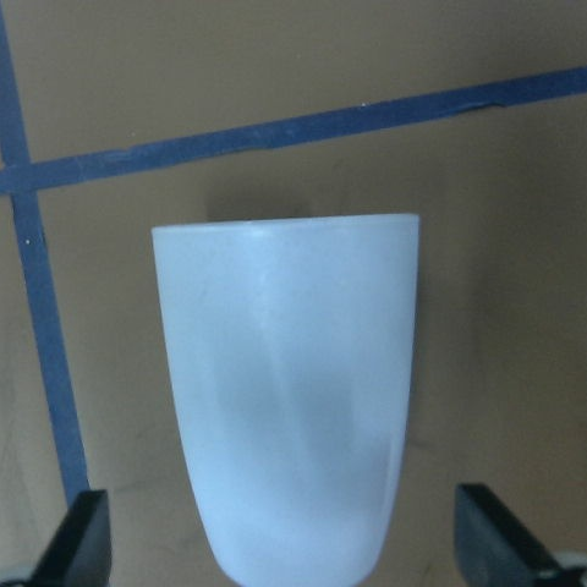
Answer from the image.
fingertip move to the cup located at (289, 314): 4 millimeters right, 51 millimeters up, 15 millimeters forward
